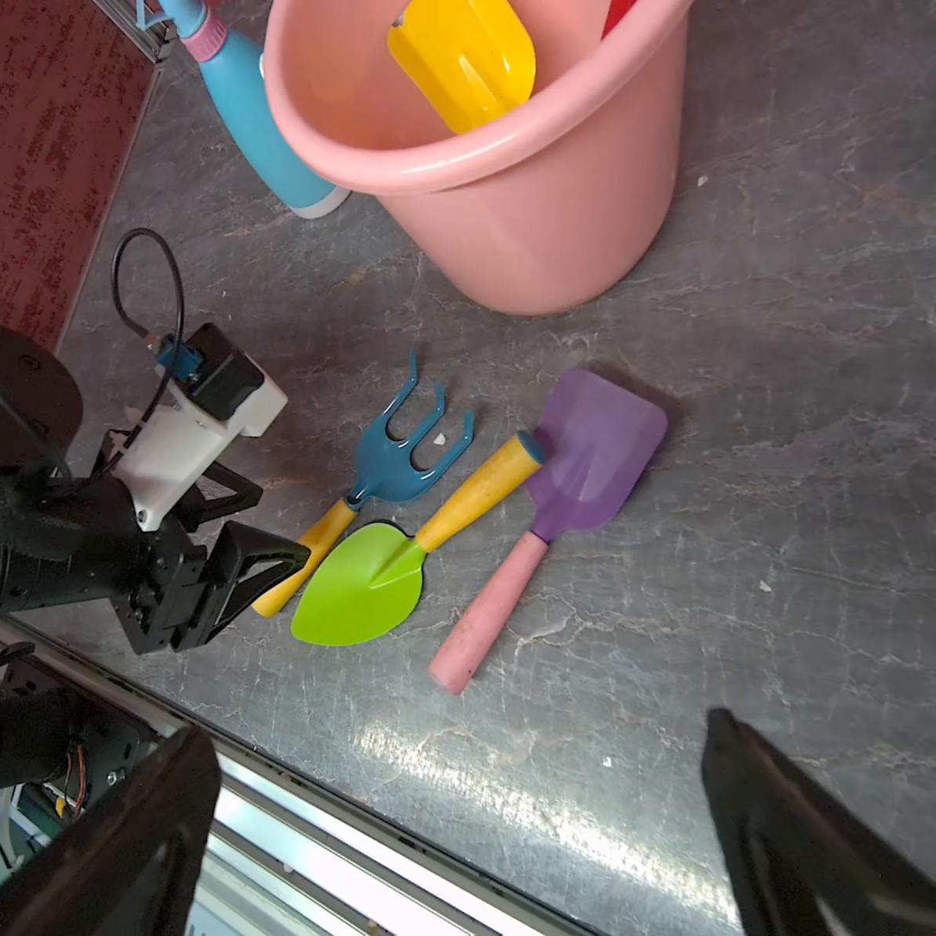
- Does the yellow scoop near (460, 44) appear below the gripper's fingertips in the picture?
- No.
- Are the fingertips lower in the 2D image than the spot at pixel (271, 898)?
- No.
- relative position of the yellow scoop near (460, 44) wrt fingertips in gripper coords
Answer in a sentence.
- The TCP reaches the yellow scoop near (460, 44) after a tool-frame translation of 0.1cm right, 15.7cm up and 33.9cm forward.
